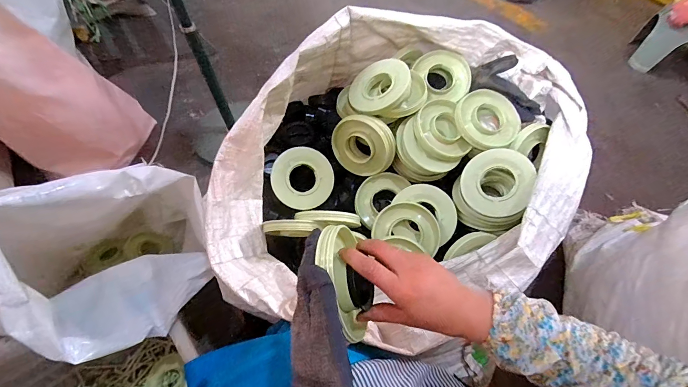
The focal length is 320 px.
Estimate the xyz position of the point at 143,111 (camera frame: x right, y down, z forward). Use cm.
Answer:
(-76.6, -31.2, 123.0)

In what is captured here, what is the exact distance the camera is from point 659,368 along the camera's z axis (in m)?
0.301

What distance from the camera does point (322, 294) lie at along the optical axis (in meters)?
0.296

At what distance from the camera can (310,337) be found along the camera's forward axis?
285 mm

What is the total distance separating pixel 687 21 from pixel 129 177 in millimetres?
2265

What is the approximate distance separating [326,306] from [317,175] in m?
0.424

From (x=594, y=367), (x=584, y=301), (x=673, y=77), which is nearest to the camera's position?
(x=594, y=367)

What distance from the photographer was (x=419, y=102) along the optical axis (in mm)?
682

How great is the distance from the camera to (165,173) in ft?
1.952

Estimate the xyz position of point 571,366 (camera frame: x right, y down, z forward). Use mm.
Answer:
(220, 168, 313)

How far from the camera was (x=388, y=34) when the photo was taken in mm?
691

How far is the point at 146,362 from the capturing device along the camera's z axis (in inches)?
33.07

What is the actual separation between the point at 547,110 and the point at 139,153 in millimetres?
1337

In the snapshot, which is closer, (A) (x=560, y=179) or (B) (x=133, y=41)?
(A) (x=560, y=179)

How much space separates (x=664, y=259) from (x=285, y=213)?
716mm

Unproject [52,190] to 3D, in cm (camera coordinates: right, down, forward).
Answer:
(-45.6, -0.5, 50.4)

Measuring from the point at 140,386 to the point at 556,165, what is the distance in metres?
1.064

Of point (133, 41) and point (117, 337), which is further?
point (133, 41)

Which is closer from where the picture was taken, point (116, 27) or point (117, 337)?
point (117, 337)

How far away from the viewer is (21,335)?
0.492m

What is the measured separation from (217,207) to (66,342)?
0.329 metres

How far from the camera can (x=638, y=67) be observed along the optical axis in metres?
1.801

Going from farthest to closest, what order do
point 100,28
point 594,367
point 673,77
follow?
point 673,77, point 100,28, point 594,367
